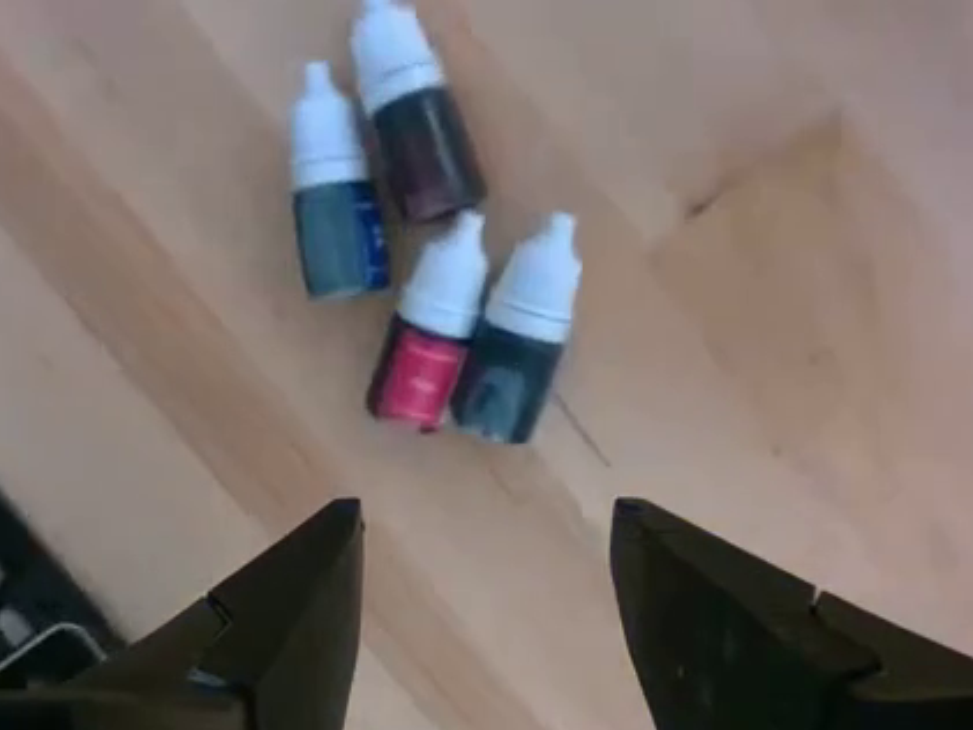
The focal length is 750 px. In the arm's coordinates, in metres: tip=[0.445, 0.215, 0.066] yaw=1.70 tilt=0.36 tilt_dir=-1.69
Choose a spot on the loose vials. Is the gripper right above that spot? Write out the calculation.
Loose vials: pixel (431, 162)
Spot straight below the gripper: (578, 416)
Error right in the image ≈ -0.030 m
Error up in the image ≈ 0.054 m
Image right, in the arm's axes = (cos(yaw), sin(yaw)) = (cos(1.70), sin(1.70)) = (-0.129, 0.992)
Image up, in the arm's axes = (-sin(yaw), cos(yaw)) = (-0.992, -0.129)
Move = error right × image right + error up × image up = -0.030 × (-0.129, 0.992) + 0.054 × (-0.992, -0.129) = (-0.050, -0.037) m
Goal = tip + move = (0.445, 0.215) + (-0.050, -0.037) = (0.395, 0.178) m
Length of the move = √((-0.050)² + (-0.037)²) = 0.062 m
Lined up (within 0.02 m)? 0.062 ≥ 0.02, so no
